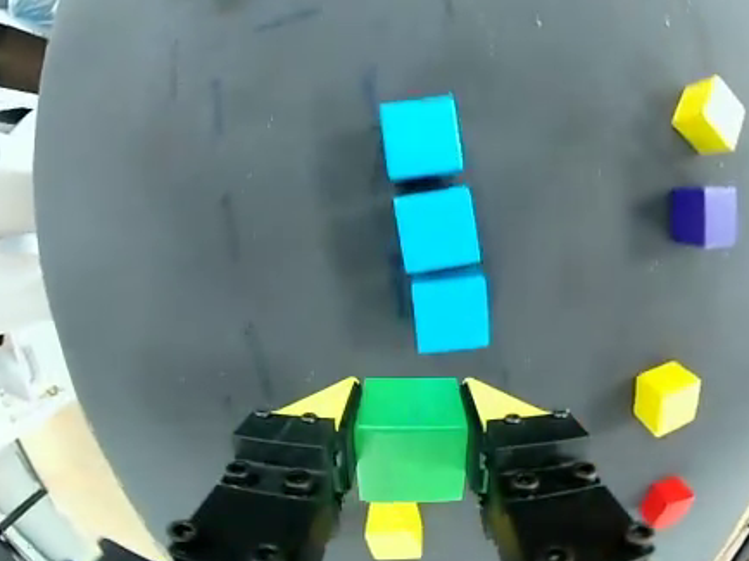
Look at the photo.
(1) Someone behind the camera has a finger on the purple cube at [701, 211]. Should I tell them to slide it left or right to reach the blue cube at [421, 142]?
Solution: Left
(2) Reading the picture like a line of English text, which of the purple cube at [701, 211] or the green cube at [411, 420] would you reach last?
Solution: The purple cube
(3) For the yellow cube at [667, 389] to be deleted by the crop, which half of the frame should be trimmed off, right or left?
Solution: Right
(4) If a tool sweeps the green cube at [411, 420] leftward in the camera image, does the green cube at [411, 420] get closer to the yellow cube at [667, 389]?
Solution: No
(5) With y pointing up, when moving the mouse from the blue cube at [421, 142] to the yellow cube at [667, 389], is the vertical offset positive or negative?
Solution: Negative
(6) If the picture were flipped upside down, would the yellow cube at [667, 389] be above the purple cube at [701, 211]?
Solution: Yes
